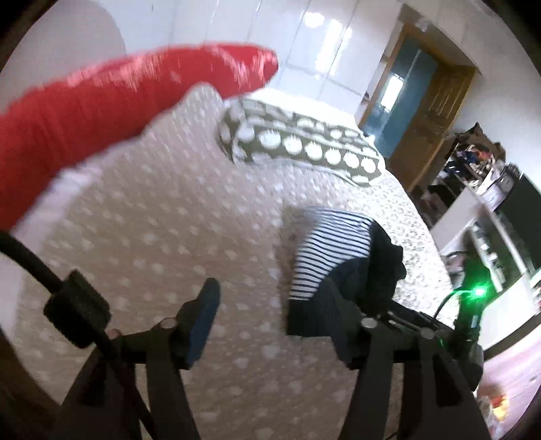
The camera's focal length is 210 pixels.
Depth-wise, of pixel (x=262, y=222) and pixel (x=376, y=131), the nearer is pixel (x=262, y=222).
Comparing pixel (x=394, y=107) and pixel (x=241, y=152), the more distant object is pixel (x=394, y=107).
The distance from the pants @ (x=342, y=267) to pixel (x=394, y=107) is 3.281 m.
